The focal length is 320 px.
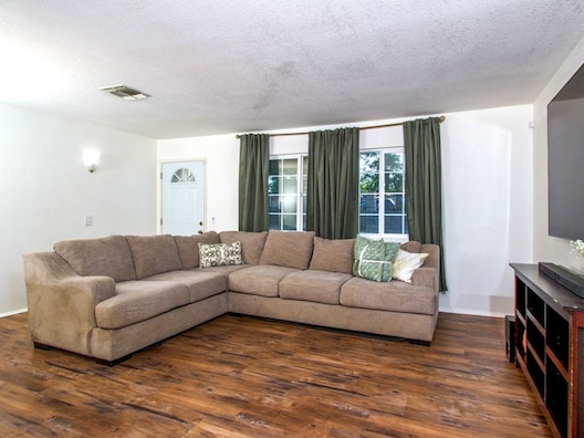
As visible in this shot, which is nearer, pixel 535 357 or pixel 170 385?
pixel 535 357

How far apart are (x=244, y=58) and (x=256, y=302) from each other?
248 cm

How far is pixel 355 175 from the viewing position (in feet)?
14.0

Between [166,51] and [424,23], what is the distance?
187 cm

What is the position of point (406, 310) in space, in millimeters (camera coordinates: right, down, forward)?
(1066, 846, 2913)

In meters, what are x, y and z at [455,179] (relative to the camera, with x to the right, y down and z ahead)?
(2.00, -0.48, 3.82)

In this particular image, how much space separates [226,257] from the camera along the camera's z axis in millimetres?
4383

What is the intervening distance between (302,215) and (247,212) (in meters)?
0.85

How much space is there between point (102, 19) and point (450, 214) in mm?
3773

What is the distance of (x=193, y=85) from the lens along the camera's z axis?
10.6 ft

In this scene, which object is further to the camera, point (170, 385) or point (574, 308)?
point (170, 385)

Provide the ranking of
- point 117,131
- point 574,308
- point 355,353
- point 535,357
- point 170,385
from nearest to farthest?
point 574,308
point 535,357
point 170,385
point 355,353
point 117,131

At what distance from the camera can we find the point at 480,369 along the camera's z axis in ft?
7.80

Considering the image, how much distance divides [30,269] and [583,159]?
4289mm

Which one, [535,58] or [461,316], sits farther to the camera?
[461,316]

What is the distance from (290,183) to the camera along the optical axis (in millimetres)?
4955

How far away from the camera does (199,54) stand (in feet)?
8.47

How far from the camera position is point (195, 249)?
172 inches

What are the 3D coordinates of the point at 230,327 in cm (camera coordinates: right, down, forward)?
(-64, 116, 348)

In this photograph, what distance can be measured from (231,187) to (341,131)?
6.70ft

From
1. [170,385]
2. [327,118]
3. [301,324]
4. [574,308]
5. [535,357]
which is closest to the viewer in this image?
[574,308]

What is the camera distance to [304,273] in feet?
12.1

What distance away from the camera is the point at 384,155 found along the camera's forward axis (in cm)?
427
